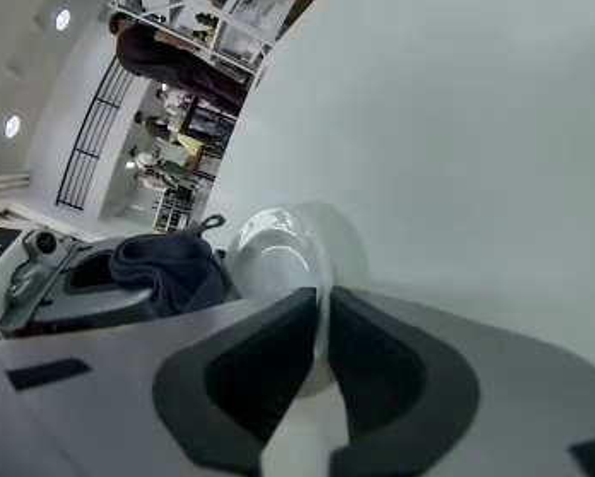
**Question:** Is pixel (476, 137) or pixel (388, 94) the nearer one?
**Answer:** pixel (476, 137)

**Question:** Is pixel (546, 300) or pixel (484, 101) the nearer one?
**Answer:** pixel (546, 300)

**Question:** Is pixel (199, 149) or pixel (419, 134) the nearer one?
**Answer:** pixel (419, 134)

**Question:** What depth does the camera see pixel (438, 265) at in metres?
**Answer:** 0.101 metres

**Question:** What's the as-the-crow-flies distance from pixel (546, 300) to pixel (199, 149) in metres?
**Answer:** 3.517 metres

